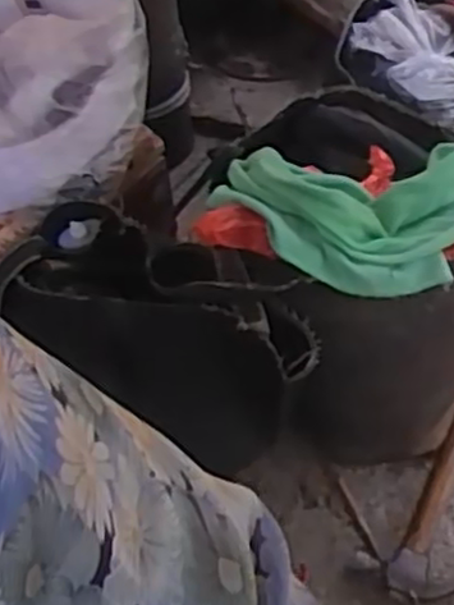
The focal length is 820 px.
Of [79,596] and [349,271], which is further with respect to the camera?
[349,271]

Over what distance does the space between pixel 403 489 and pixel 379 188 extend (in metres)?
0.313

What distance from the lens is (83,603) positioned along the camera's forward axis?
27.7 cm

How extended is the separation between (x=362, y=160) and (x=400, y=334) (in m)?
0.180

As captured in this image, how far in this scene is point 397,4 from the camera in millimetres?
980

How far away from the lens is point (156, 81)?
103.0 cm

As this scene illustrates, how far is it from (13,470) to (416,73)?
2.632ft

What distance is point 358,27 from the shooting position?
3.141ft

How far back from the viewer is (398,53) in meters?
0.942

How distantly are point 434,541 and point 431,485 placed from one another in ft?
0.189

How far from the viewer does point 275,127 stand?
823mm

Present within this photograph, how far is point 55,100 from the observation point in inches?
29.97

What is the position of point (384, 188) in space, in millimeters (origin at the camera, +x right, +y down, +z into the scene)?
(153, -110, 778)

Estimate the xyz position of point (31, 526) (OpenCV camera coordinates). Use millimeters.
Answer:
(-56, 64, 252)

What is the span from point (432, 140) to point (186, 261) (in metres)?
0.288

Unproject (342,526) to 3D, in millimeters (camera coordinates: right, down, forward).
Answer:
(117, 223, 847)

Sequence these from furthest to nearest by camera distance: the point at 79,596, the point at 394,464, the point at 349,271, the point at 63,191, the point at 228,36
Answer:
the point at 228,36 > the point at 394,464 > the point at 63,191 > the point at 349,271 > the point at 79,596

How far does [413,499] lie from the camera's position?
84.7 cm

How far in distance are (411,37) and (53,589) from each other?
846 millimetres

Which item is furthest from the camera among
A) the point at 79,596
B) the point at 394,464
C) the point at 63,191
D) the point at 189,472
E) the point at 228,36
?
the point at 228,36

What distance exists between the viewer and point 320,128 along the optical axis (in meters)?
0.831

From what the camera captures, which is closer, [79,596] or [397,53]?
[79,596]
